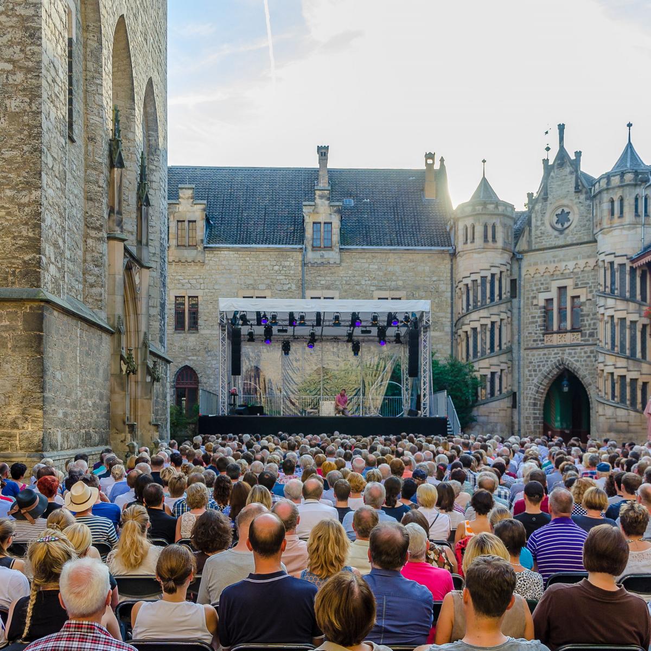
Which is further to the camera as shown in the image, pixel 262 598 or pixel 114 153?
pixel 114 153

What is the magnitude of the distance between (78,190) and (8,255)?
407cm

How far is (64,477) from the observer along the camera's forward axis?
438 inches

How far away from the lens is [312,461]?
10734mm

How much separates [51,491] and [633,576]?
478cm

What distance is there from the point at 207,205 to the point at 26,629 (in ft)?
114

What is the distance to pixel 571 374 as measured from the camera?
33938mm

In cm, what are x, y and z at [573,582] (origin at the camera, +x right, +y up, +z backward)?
(154, -159, -533)

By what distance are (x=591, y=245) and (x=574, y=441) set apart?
1594cm

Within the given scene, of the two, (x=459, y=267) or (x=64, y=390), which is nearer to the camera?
(x=64, y=390)

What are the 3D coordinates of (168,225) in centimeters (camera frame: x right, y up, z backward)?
(-665, 424, -3638)

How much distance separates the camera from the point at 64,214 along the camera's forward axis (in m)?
14.5

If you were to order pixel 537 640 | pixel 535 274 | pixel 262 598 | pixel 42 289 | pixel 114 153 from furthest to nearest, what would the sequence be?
pixel 535 274 → pixel 114 153 → pixel 42 289 → pixel 262 598 → pixel 537 640

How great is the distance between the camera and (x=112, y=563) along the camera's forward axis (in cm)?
545

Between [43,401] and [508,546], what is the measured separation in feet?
30.2

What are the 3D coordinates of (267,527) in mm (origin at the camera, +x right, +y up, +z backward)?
(-285, -996, -4246)

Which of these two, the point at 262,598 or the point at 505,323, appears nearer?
the point at 262,598

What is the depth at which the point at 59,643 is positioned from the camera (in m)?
3.41

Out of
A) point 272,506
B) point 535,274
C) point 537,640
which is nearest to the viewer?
point 537,640

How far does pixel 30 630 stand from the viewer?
13.5 feet

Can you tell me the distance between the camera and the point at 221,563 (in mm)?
5047

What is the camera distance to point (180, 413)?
112 feet

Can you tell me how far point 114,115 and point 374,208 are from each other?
2123 centimetres
